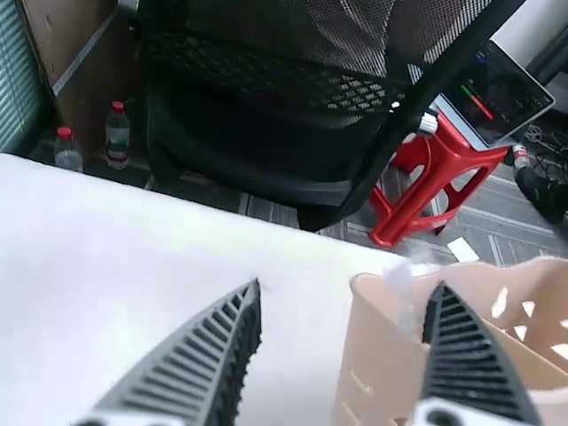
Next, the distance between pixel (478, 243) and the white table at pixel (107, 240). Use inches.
~54.0 in.
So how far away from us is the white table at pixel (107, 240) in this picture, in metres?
~0.301 m.
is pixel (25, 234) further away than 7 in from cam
Yes.
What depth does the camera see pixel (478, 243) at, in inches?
~54.9 in.
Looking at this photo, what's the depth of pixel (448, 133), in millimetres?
~994 mm.
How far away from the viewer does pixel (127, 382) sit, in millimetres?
~83 mm.
